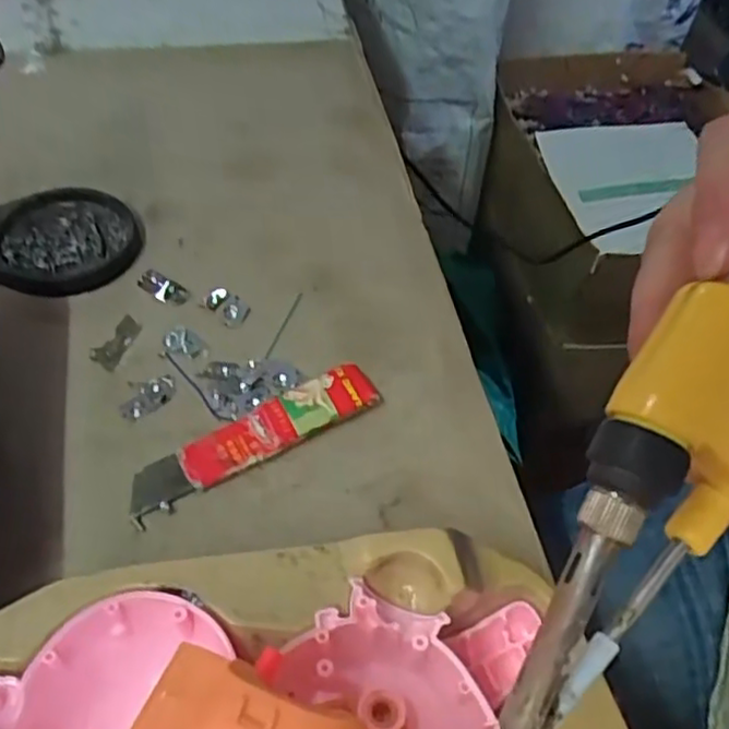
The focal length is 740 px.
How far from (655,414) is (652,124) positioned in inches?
30.68

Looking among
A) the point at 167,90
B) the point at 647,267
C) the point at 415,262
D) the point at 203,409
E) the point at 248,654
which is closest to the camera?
the point at 647,267

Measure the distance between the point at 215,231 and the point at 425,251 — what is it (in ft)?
0.35

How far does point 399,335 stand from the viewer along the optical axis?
13.42 inches

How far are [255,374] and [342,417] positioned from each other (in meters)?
0.04

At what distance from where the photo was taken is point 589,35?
0.82m

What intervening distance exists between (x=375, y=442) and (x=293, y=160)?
19.3cm

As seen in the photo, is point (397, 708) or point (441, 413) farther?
point (441, 413)

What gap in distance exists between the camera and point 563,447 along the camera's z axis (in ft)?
2.78

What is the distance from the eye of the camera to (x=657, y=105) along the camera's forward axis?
2.793ft

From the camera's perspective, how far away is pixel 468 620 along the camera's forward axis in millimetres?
229

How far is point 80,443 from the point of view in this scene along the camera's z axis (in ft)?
0.97

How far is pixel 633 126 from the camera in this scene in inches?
32.61

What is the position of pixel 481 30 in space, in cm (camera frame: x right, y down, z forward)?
(11.1, -31.6, 70.1)

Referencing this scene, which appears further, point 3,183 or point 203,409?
point 3,183

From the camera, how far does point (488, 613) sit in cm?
23.1

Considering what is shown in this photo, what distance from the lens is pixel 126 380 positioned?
0.31 metres

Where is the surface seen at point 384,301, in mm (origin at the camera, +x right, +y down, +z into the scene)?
(10, -30, 358)

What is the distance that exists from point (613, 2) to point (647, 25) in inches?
3.44

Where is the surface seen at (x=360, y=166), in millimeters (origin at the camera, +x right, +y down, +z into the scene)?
(-2, -109, 410)

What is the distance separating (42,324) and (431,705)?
23.3 cm

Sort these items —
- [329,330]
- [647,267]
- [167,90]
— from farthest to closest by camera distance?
[167,90] → [329,330] → [647,267]

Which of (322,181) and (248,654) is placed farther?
(322,181)
